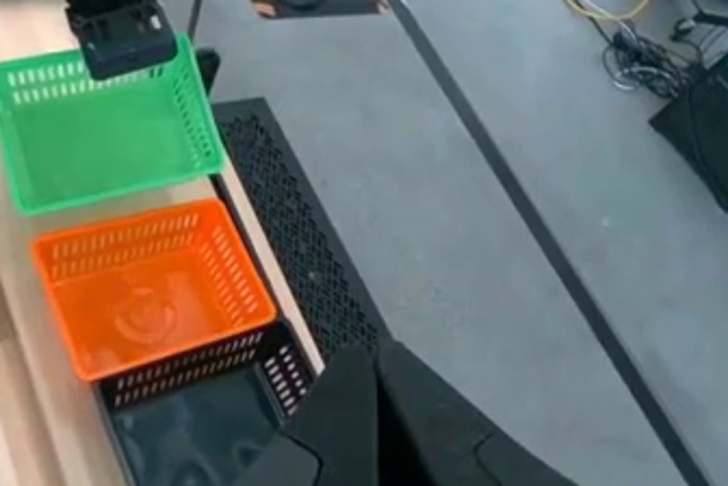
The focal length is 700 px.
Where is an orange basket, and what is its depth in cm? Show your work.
Pixel: (150, 280)
Endpoints: (54, 313), (245, 249)
Size in the image = √((245 - 54)² + (313 - 249)²) = 201 px
Actual size ≈ 15.7 cm
Depth = focal length · actual size / size in the image = 700 · 15.7 / 201 = 54.7 cm
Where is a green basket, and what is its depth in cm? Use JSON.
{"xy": [102, 139], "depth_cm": 51.5}
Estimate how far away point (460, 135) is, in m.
2.32
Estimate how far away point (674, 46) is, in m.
3.12
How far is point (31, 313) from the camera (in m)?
0.53
